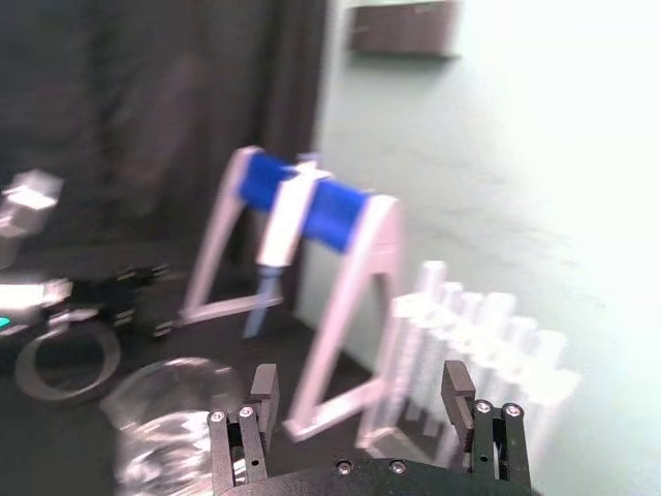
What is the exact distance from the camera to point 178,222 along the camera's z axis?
0.932 meters

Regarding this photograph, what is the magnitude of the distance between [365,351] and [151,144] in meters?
0.685

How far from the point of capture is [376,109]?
88.8 centimetres

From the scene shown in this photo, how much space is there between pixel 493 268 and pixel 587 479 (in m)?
0.389

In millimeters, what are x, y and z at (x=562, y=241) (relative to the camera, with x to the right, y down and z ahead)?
(379, -12, 658)

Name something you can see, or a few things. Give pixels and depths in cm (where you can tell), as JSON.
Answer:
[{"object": "beaker", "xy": [169, 417]}, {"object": "blue-barred stand", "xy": [315, 213], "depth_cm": 47.5}]

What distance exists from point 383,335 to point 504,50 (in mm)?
528

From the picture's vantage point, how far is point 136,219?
872 millimetres

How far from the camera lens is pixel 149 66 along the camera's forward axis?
2.534 feet

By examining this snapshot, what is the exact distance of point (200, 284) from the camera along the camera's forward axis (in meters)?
0.631

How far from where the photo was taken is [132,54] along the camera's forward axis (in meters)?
0.748

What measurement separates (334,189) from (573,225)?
0.425 meters

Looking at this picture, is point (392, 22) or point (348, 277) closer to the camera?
point (348, 277)

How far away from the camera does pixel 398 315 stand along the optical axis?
397 millimetres

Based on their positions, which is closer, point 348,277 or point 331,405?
point 348,277

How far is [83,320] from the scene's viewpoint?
0.438 m

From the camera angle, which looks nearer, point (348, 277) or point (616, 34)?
point (348, 277)

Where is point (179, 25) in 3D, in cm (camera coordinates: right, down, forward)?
(-28.9, -42.9, 77.4)
